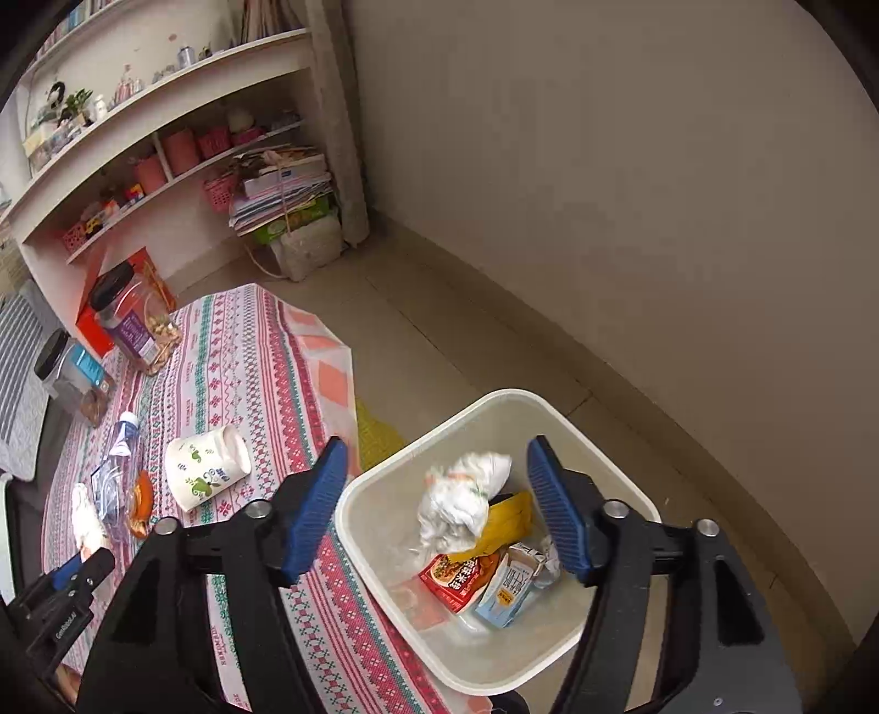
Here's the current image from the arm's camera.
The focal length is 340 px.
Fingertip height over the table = 16.1 cm
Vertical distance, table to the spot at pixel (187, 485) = 4.3 cm
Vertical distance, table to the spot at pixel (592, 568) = 20.8 cm
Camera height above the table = 28.2 cm
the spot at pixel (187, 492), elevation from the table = 4.0 cm
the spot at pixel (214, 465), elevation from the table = 4.3 cm
